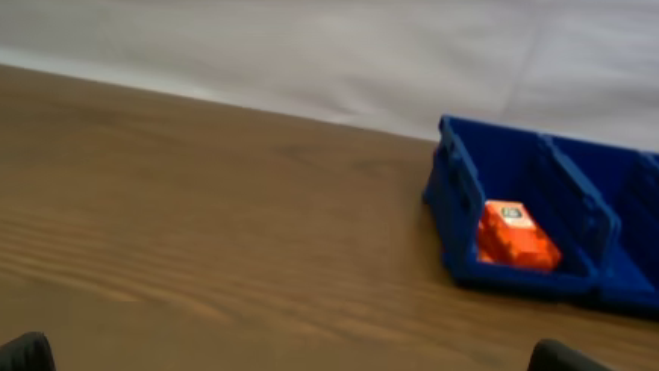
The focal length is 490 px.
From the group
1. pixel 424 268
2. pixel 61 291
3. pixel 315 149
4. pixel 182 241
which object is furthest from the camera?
pixel 315 149

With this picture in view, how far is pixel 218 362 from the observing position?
287 mm

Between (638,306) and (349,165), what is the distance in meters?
0.281

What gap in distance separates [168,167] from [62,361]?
0.232 metres

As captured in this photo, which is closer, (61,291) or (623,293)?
(61,291)

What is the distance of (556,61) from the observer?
579mm

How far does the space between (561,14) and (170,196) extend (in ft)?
1.486

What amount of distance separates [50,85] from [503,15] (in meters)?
0.531

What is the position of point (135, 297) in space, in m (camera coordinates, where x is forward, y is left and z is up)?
(0.317, 0.130, -0.075)

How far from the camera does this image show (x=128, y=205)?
40.1 cm

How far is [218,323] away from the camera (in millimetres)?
313

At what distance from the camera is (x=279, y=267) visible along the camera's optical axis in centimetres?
37.3

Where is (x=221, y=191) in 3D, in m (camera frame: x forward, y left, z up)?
(0.445, 0.100, -0.006)

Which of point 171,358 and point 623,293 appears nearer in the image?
point 171,358

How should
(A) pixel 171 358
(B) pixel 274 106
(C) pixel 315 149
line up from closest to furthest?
1. (A) pixel 171 358
2. (C) pixel 315 149
3. (B) pixel 274 106

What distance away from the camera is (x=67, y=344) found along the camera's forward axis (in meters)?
0.274

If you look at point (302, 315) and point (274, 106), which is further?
point (274, 106)

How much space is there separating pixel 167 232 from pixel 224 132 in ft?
0.637

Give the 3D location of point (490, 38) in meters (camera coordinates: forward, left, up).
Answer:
(0.563, -0.176, 0.163)

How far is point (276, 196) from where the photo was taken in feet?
1.504

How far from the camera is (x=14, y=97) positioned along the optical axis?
523 millimetres

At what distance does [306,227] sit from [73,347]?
0.208 metres

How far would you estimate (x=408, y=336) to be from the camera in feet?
1.110
